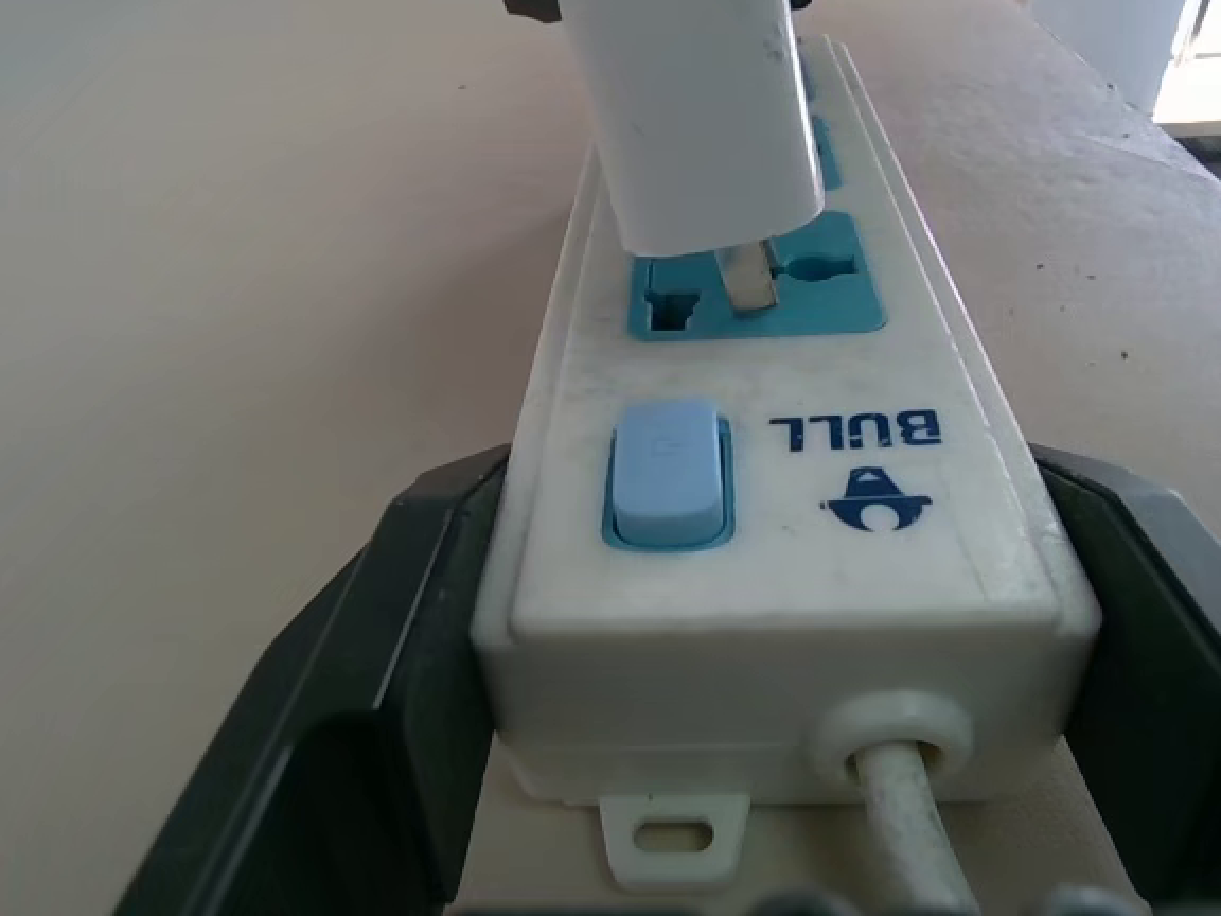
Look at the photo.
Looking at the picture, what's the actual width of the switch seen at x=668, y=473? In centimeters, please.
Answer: 1.2 centimeters
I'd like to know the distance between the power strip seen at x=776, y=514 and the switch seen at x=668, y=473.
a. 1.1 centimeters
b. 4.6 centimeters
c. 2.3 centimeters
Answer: a.
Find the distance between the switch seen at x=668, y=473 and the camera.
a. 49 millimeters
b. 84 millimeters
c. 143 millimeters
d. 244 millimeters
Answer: b.
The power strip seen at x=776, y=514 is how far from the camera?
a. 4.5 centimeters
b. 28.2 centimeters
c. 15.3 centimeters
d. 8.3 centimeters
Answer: d.
